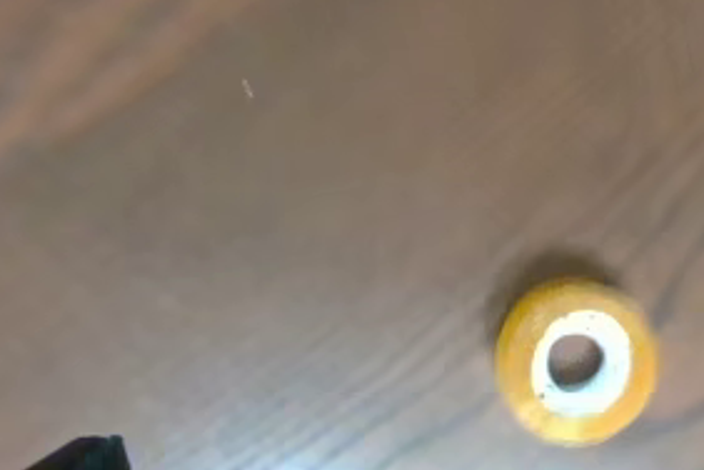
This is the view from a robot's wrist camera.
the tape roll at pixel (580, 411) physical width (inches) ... 2.2
